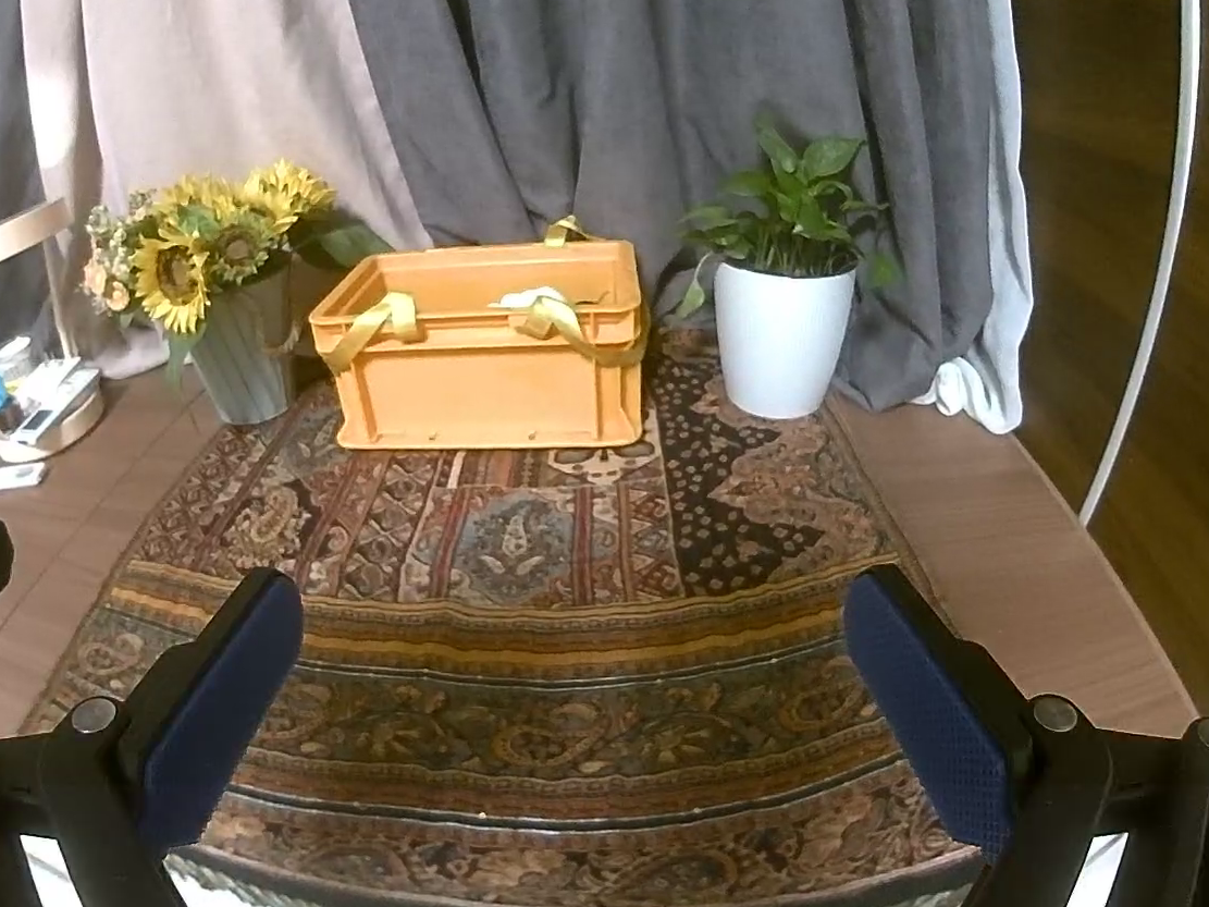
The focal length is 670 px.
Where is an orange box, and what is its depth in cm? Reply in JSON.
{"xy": [414, 336], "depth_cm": 56.7}
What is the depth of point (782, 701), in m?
0.365
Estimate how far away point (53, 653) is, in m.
0.387
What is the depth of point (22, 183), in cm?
71.9
